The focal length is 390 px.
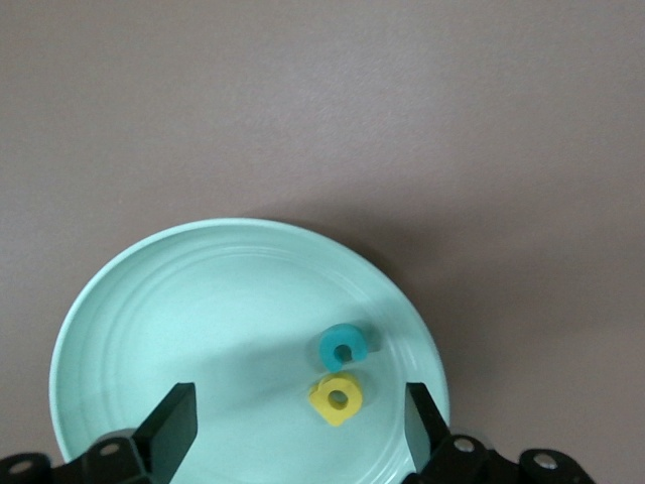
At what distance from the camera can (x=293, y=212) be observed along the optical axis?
0.652 ft

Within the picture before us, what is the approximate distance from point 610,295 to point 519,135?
3.77 inches

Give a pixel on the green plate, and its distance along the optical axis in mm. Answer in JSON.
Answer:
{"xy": [152, 313], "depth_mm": 204}

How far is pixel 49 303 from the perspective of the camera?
0.704ft

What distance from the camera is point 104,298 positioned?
192 millimetres

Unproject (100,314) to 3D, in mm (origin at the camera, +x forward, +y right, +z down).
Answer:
(195, -113, 34)

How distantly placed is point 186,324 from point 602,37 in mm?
244

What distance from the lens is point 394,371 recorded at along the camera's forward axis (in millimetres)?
200

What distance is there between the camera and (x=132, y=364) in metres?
0.21

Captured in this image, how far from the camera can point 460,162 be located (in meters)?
0.19

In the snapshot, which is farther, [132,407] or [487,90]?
[132,407]

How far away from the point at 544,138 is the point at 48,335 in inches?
11.13

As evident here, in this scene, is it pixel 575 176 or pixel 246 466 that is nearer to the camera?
pixel 575 176

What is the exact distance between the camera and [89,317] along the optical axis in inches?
7.54

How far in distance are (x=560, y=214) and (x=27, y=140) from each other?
0.895ft

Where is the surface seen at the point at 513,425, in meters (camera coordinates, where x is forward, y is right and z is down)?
(0.214, 0.104, 0.099)

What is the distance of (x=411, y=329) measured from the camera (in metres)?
0.18
